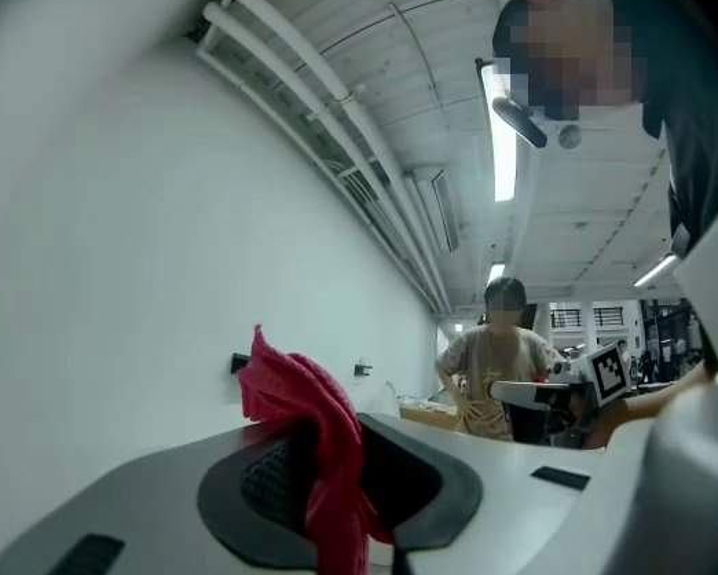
The distance from the camera to the point at (x=304, y=257) exceeds that to the point at (x=227, y=422) by 2.0 ft.
Of the point at (x=289, y=263) and the point at (x=384, y=388), the one farther from the camera is the point at (x=384, y=388).
The depth of the point at (x=380, y=263) exceeds that of the point at (x=162, y=255) by 5.9 ft.
The actual distance between the point at (x=304, y=257) and the point at (x=162, y=255) is close to 2.7 ft.
Looking through the camera, the point at (x=345, y=218) is about 6.0 ft away.
